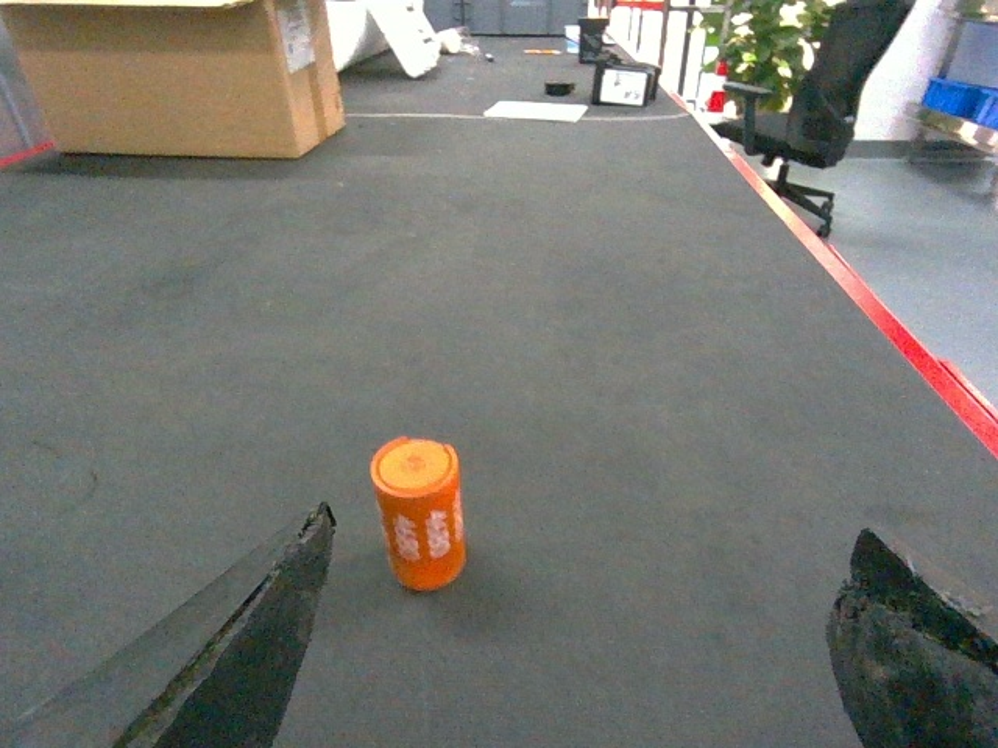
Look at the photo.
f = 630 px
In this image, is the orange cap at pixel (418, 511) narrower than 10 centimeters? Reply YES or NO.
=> YES
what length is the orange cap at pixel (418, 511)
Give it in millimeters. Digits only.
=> 89
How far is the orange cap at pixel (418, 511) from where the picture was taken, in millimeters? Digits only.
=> 321
